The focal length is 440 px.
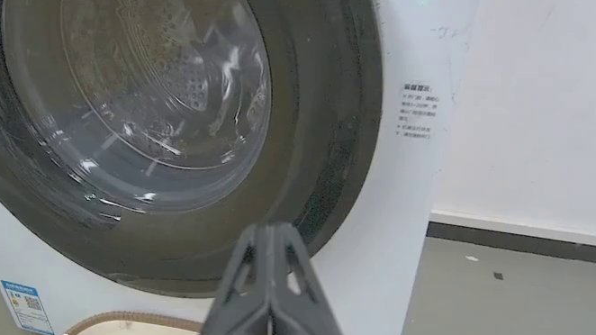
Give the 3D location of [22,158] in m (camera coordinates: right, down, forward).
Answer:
(-0.321, -0.012, 0.490)

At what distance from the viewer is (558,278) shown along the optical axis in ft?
3.03

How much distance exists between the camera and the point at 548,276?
933 mm

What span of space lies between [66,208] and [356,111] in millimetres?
361

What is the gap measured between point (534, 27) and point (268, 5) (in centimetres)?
62.8

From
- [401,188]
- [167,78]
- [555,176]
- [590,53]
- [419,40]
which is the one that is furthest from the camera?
[555,176]

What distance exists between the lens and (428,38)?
1.187 ft

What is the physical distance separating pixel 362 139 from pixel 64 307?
0.54m

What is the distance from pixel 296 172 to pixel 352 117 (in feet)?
0.26

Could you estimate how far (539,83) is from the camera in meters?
0.84

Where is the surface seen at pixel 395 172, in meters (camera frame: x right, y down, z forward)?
(0.088, 0.005, 0.416)

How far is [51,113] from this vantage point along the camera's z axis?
50.5 cm

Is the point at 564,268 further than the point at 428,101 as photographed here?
Yes

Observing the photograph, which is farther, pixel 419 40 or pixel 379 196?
pixel 379 196

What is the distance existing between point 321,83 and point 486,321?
0.66 m

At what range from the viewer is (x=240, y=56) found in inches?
17.34

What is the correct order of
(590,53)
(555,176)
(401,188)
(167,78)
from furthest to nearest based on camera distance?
(555,176), (590,53), (167,78), (401,188)

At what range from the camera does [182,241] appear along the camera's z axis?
47.5 cm

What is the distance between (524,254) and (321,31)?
2.845 feet

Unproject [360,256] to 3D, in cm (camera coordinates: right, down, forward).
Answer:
(6.5, 9.4, 46.7)

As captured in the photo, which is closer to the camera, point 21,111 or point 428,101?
point 428,101

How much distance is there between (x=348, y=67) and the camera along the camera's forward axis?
34.0 centimetres

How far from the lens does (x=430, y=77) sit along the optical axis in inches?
14.73
